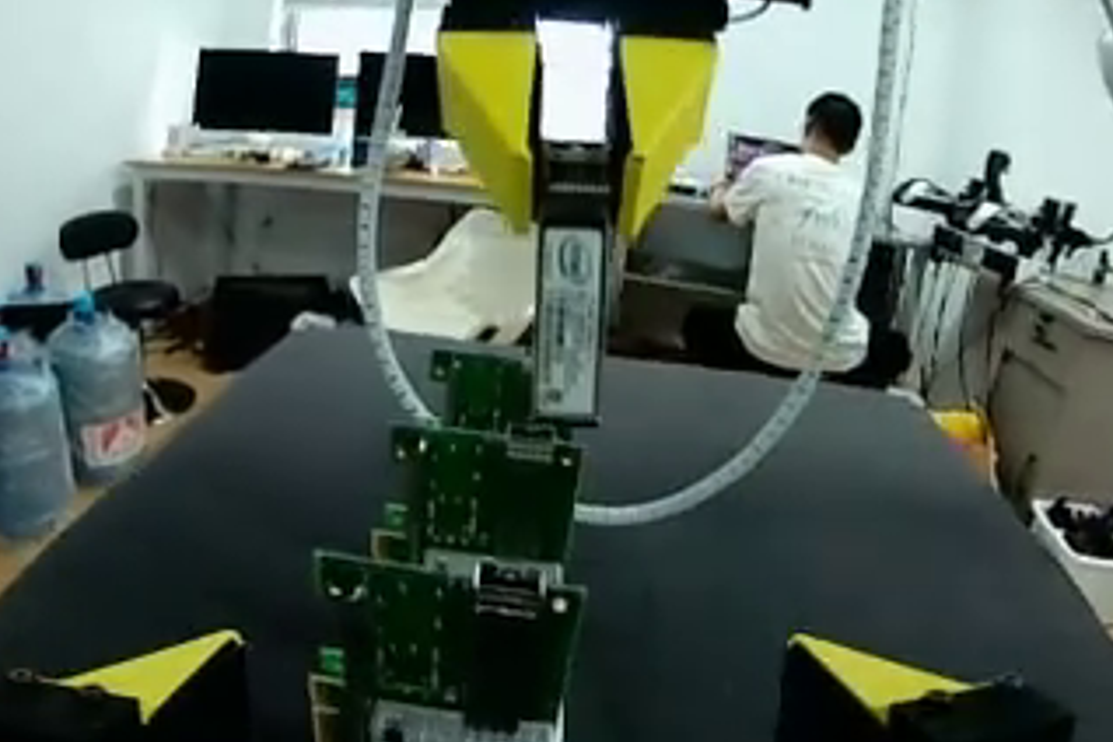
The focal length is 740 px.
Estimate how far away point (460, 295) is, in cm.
209.6
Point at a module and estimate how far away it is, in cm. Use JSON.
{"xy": [446, 673], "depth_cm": 17.8}
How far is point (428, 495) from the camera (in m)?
0.244
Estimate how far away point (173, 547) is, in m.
0.388
